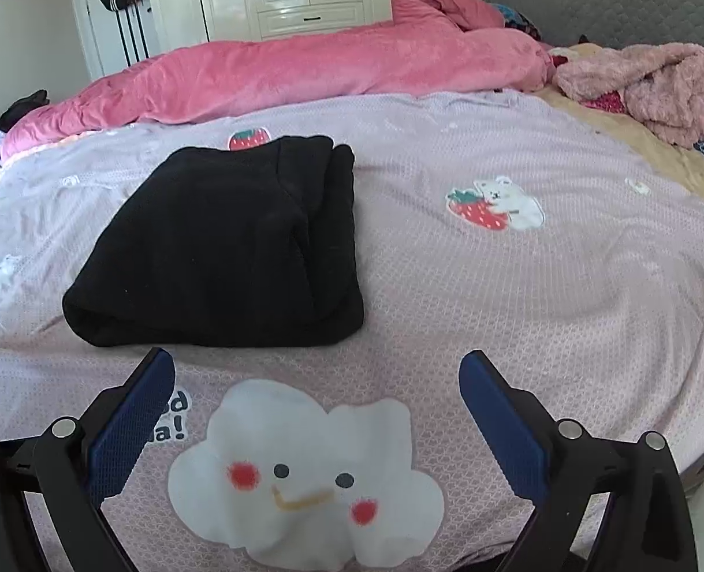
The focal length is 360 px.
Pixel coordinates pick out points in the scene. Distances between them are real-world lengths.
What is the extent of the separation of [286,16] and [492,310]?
2.764 metres

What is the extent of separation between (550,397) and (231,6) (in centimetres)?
287.2

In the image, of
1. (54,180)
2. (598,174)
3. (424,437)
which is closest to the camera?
(424,437)

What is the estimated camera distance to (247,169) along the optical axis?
28.1 cm

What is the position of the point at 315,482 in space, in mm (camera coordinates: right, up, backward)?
(-15, -91, -145)

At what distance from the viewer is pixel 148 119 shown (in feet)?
1.852

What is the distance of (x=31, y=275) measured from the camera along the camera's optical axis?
27.0 centimetres

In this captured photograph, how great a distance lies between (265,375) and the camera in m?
0.184

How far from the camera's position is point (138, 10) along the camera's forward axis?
6.681 ft

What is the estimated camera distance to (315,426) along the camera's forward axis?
0.164 metres

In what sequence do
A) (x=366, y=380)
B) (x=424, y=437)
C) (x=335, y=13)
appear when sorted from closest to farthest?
(x=424, y=437)
(x=366, y=380)
(x=335, y=13)

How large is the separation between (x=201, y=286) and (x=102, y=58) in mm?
3757

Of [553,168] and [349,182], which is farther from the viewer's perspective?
[553,168]

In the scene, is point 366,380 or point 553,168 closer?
point 366,380

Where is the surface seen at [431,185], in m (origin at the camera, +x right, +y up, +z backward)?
(0.080, 0.098, -0.336)

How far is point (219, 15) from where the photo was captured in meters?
1.908

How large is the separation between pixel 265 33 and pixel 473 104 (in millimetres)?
2381

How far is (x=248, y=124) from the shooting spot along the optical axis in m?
0.482

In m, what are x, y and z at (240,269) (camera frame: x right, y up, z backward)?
(-0.064, 0.009, -0.197)

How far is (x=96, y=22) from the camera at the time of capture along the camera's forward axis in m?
1.956

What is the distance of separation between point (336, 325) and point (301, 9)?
2.757 m

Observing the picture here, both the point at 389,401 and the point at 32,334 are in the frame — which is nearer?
the point at 389,401
